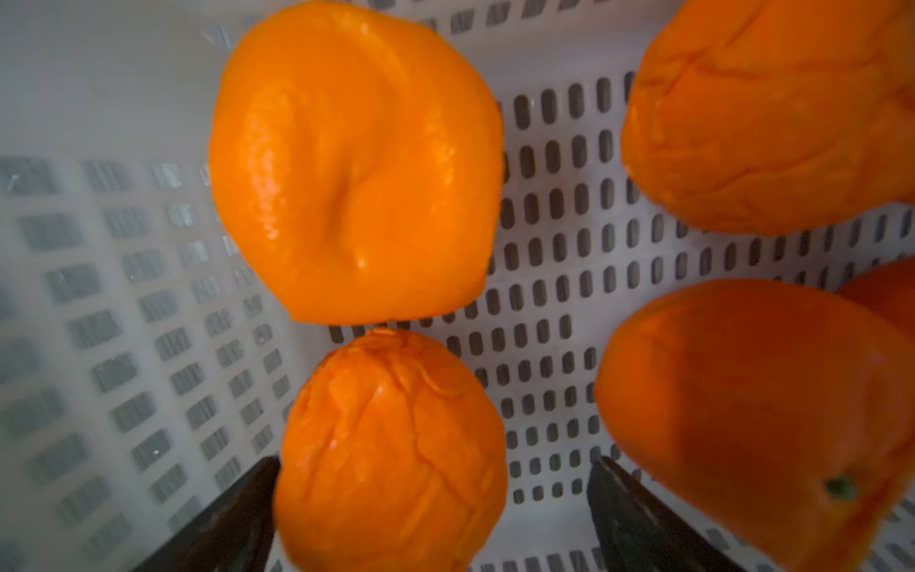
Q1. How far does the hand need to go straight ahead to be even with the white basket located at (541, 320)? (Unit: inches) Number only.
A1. 2.2

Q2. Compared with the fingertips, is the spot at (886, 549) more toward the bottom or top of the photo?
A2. bottom

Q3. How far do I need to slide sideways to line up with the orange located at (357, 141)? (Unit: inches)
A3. left by 0.7

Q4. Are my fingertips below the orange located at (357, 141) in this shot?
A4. yes

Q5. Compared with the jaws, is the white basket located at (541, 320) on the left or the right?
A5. right

